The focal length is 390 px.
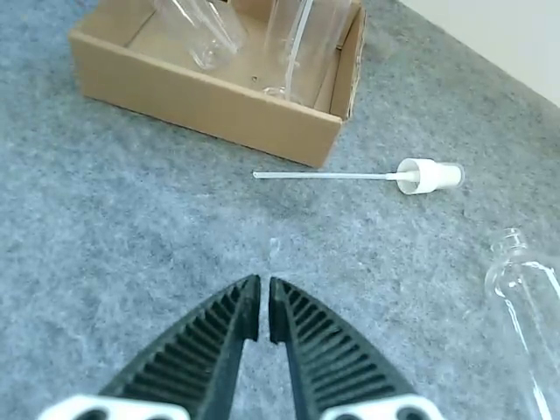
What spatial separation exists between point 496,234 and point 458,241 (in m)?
0.033

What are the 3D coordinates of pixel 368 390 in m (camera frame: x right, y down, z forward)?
(0.016, 0.037, 0.081)

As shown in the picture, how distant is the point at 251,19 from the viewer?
325 mm

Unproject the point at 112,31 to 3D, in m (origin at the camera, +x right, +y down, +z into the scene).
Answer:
(-0.111, -0.112, 0.246)

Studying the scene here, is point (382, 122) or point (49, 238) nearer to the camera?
point (49, 238)

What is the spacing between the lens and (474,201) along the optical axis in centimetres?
27.0

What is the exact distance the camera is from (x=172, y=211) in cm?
20.5

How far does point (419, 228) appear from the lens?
9.56 inches

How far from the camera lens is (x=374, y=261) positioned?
22.0cm

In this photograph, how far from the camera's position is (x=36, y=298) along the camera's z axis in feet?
0.541

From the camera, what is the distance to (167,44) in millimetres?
280

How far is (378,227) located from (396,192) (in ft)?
0.113

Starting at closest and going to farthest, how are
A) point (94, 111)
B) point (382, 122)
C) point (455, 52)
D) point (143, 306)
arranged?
1. point (143, 306)
2. point (94, 111)
3. point (382, 122)
4. point (455, 52)

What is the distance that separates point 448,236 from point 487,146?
109 mm

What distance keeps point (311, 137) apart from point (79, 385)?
162 millimetres

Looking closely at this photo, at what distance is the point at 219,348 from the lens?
0.307ft

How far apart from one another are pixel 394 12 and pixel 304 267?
31.7cm

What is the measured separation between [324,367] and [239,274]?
0.366 feet

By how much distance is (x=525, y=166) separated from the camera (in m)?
0.308

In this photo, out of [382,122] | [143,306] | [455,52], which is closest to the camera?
[143,306]

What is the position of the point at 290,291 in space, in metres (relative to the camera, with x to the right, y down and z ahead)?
(0.000, 0.024, 0.116)

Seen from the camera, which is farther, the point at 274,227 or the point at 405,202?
the point at 405,202

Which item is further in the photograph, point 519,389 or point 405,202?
point 405,202
